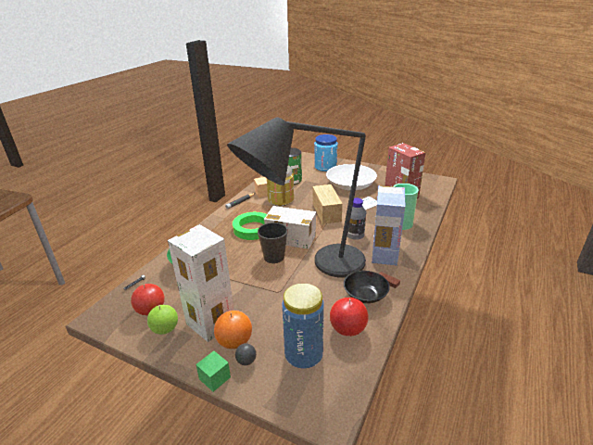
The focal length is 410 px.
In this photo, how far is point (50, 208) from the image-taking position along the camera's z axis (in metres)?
2.559

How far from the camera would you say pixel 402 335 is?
5.342 feet

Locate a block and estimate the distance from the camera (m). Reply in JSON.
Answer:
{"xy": [327, 204], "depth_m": 1.171}

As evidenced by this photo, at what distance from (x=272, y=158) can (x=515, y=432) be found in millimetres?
1202

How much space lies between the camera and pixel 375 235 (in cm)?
99.5

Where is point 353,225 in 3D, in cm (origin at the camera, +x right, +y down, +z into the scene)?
(15.3, 0.9, 110.9)

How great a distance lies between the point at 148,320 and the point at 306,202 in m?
0.638

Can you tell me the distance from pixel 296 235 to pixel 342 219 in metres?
0.200

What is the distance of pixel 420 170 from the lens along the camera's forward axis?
1.261m

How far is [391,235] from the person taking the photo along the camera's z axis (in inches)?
38.89

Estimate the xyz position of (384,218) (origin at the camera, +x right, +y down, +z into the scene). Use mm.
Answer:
(204, -10, 967)

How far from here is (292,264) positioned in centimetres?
103.9

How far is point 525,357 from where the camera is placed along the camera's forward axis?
1.525 metres

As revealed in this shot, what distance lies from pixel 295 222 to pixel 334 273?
0.573 ft

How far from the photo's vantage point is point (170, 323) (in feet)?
2.721

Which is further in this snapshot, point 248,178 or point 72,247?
point 248,178

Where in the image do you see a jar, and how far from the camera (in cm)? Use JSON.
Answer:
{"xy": [303, 325], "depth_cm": 70.8}

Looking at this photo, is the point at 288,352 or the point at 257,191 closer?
the point at 288,352

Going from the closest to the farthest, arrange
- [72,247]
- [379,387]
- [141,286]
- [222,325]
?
[222,325], [141,286], [379,387], [72,247]

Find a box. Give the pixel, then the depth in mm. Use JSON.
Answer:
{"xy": [202, 278], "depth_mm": 757}
